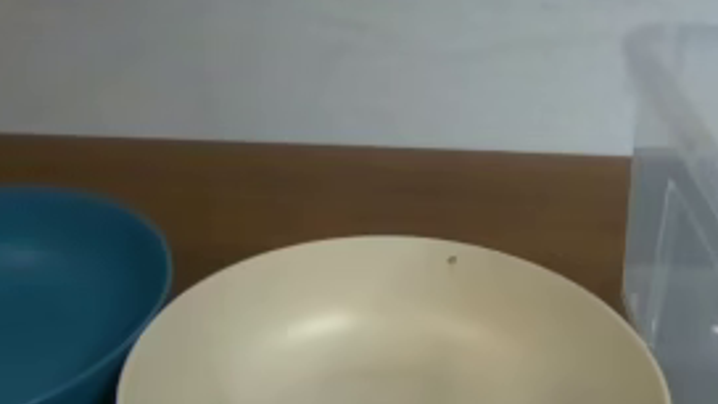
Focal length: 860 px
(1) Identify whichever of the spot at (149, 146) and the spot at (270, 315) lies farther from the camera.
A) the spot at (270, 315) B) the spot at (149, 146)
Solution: B) the spot at (149, 146)
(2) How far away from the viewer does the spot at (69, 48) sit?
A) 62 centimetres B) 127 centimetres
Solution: A) 62 centimetres
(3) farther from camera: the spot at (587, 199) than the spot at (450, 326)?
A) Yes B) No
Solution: A) Yes
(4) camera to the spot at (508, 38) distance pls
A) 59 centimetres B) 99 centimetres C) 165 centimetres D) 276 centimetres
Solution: A) 59 centimetres
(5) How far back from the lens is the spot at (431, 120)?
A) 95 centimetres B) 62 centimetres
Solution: B) 62 centimetres
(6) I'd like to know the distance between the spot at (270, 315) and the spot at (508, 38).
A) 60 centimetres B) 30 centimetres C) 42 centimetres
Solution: B) 30 centimetres
